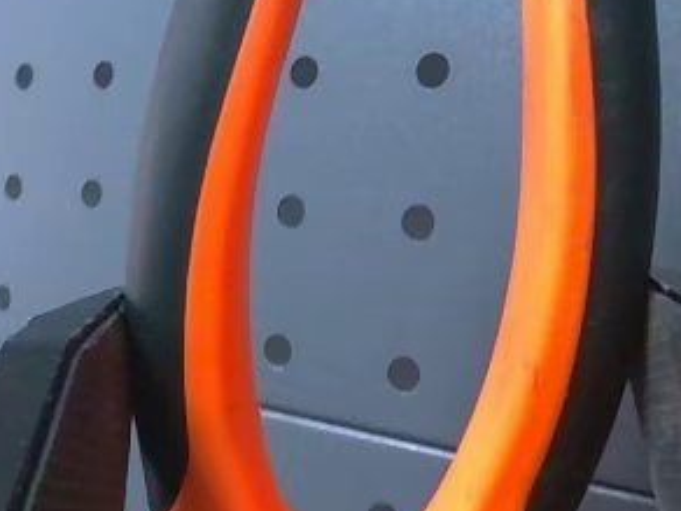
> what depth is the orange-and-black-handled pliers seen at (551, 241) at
9 centimeters
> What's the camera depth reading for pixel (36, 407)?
7 centimeters
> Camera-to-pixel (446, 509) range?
8 centimeters
